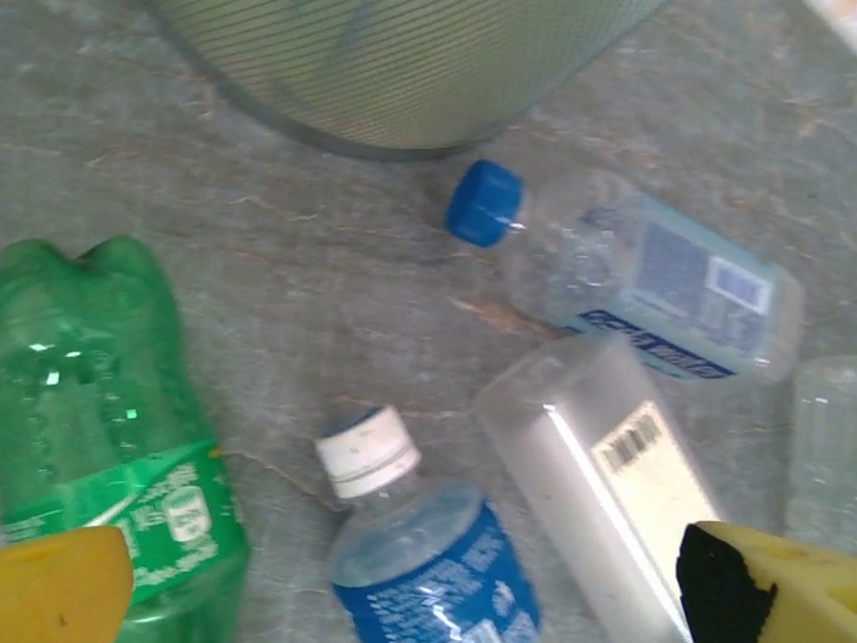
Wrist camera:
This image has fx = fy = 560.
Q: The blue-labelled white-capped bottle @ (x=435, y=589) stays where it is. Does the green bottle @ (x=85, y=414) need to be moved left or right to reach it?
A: right
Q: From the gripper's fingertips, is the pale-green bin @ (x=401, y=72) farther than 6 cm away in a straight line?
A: yes
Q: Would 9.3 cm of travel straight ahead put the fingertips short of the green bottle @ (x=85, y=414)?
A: no
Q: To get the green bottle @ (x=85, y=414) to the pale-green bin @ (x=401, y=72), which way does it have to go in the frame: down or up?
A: up
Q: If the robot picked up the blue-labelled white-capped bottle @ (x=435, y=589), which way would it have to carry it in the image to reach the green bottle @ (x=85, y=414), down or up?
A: up
